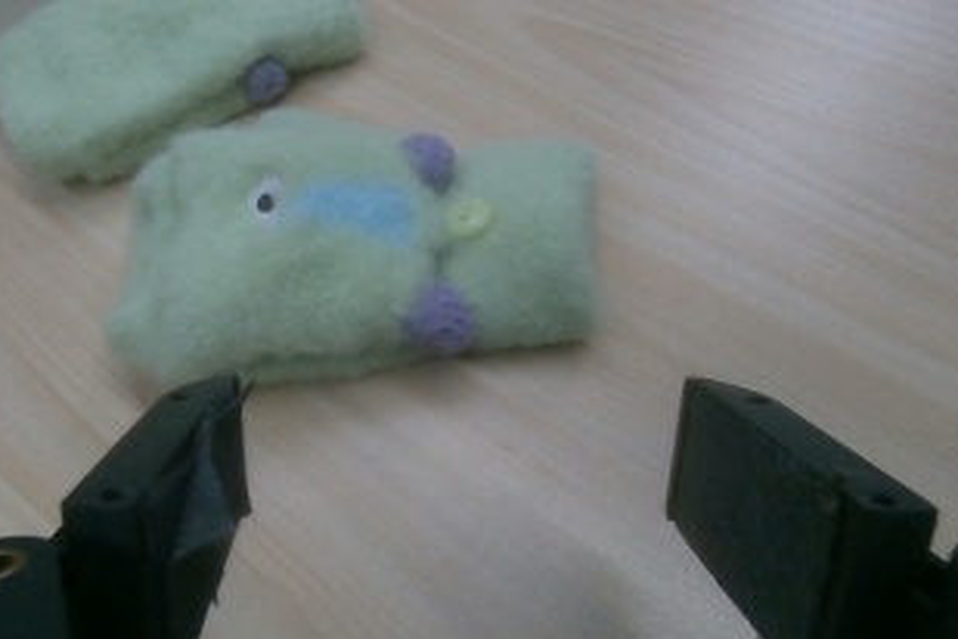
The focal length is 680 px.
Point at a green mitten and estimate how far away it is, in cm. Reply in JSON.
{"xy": [348, 252], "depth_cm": 14.7}
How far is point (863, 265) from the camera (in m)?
0.159
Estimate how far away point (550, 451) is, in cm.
14.3
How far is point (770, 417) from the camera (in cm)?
8.1
